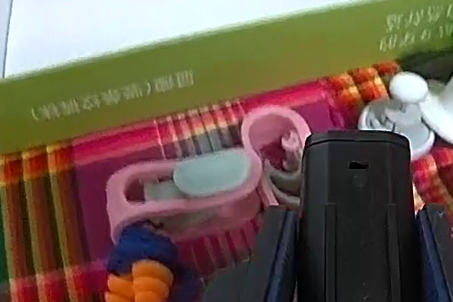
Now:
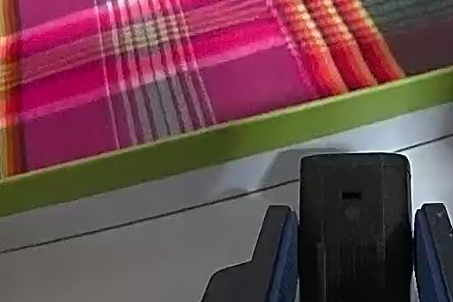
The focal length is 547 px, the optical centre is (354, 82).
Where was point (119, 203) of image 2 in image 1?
out of view
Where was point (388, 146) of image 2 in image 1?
out of view
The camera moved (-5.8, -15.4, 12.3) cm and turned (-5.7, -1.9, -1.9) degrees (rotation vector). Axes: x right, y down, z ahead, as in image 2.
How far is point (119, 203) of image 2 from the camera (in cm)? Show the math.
In image 1: out of view, so can't triangulate
Depth ≈ 13.2 cm
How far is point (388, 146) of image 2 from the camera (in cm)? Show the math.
In image 1: out of view, so can't triangulate
Depth ≈ 15.9 cm
